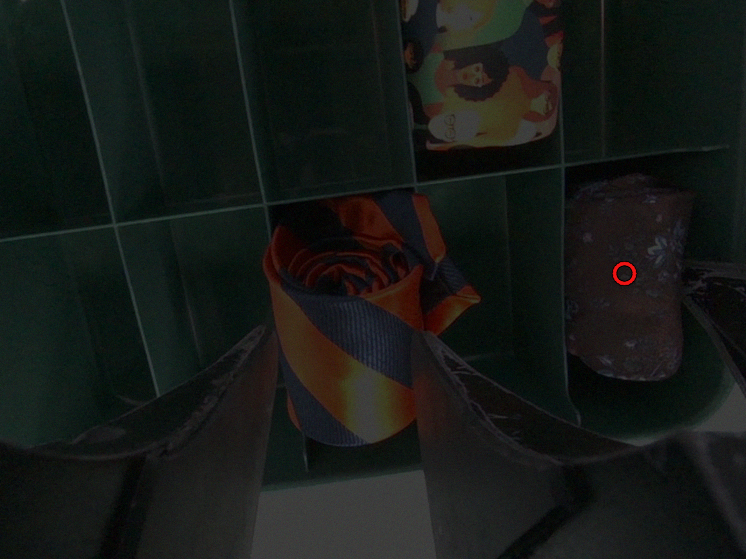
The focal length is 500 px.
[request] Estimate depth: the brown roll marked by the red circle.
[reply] About 19.1 cm
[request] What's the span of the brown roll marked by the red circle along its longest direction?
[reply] About 8.4 cm
